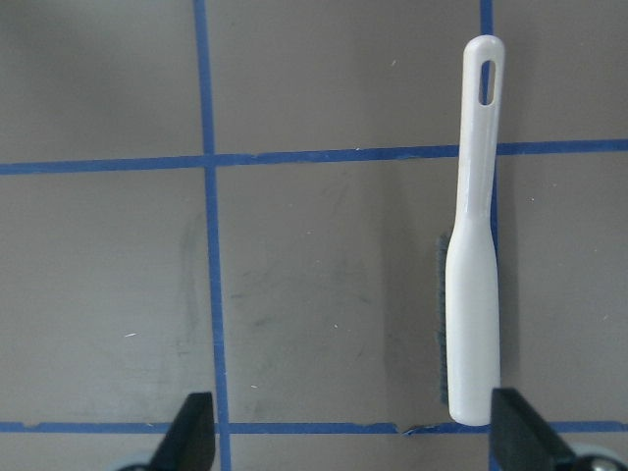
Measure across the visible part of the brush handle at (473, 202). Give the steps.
True size ≈ 28.1 cm
Opposite edges: (471, 425), (476, 37)
Size in pixels = √((476 - 471)² + (425 - 37)²) = 388 px
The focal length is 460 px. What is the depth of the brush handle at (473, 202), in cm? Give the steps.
Depth = focal length · true size / size in pixels = 460 · 28.1 / 388 = 33.3 cm
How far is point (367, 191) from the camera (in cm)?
38.4
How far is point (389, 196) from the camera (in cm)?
38.3
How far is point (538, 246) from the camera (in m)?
0.38
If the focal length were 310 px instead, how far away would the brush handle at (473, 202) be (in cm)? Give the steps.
Depth = focal length · true size / size in pixels = 310 · 28.1 / 388 = 22.5 cm
